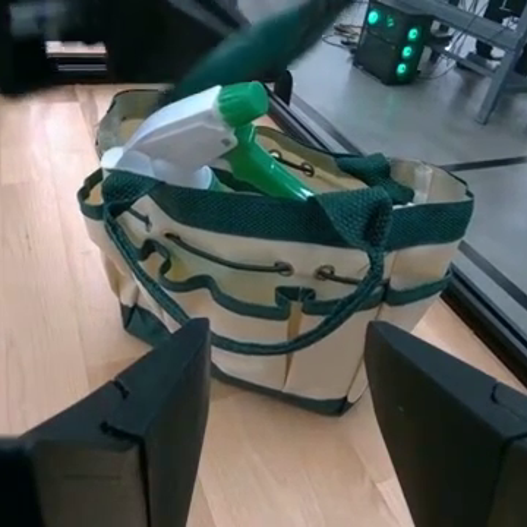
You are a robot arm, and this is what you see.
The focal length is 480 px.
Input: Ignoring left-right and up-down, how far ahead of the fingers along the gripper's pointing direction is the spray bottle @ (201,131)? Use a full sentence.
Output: Moving straight along its axis, the tool tip reaches the level of the spray bottle @ (201,131) after 3.5 in.
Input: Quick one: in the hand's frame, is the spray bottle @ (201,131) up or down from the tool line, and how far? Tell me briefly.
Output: Move the gripper 1.6 in up.
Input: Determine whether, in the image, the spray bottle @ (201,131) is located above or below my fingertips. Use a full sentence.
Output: The spray bottle @ (201,131) appears above the fingertips in the image.
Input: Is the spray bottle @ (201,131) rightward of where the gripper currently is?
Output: No.
